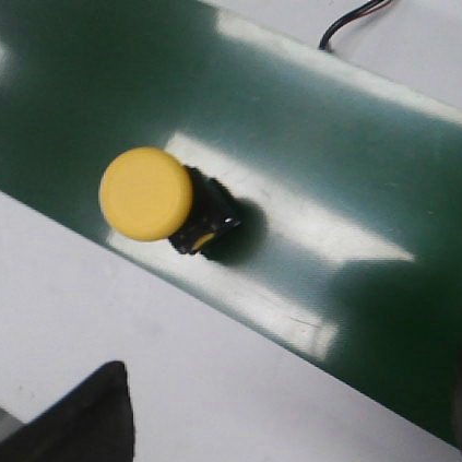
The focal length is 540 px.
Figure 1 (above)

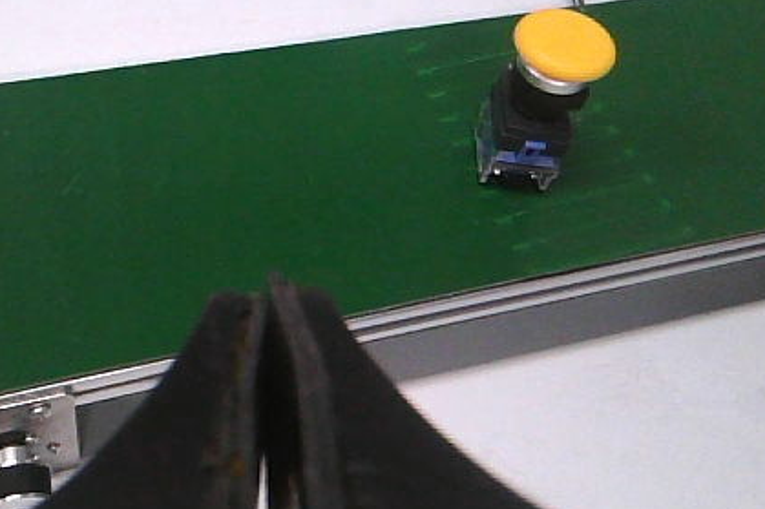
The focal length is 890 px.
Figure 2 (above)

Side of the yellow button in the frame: right.
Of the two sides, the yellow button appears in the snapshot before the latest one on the left.
